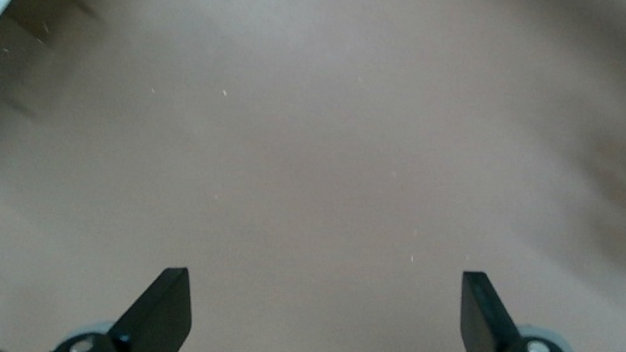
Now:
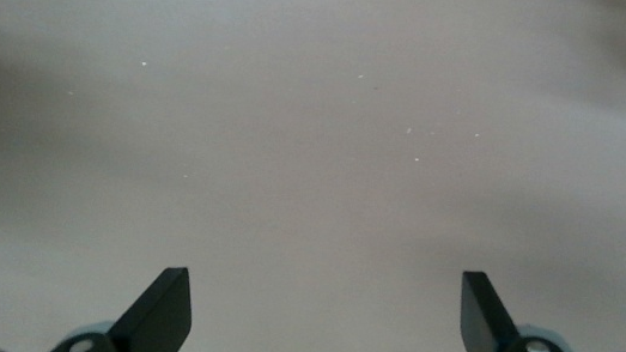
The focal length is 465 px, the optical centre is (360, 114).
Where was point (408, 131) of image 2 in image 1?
[415, 232]
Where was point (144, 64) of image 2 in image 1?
[224, 93]
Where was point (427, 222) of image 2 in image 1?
[401, 314]
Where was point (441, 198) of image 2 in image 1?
[419, 298]
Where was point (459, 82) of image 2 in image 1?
[469, 209]
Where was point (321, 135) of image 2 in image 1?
[343, 208]
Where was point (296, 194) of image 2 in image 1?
[302, 248]
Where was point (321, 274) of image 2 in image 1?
[293, 326]
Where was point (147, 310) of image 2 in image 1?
on the gripper
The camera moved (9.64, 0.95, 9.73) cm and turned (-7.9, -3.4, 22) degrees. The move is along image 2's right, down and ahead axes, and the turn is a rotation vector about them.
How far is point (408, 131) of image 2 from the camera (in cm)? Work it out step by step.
Match in image 1: (415, 232)
Lens distortion: small
With the camera's turn undone = (415, 232) rotated by (7.9, 3.4, -22) degrees = (469, 134)
Shift in x = 469 - 408 = 61 px
Pixels from centre = 469 - 360 = 109 px
Depth = (focal length * move right - pixels from centre * move ahead) / shift = (465 * 9.64 - 109 * 9.73) / 61 = (4482.6 - 1060.57) / 61 = 3422.03 / 61 = 56.1 cm
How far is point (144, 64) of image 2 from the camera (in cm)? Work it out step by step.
Match in image 1: (224, 93)
Lens distortion: small
With the camera's turn undone = (224, 93) rotated by (7.9, 3.4, -22) degrees = (242, 78)
Shift in x = 242 - 144 = 98 px
Pixels from centre = 242 - 360 = -118 px
Depth = (focal length * move right - pixels from centre * move ahead) / shift = (465 * 9.64 - (-118) * 9.73) / 98 = (4482.6 - (-1148.14)) / 98 = 5630.74 / 98 = 57.5 cm
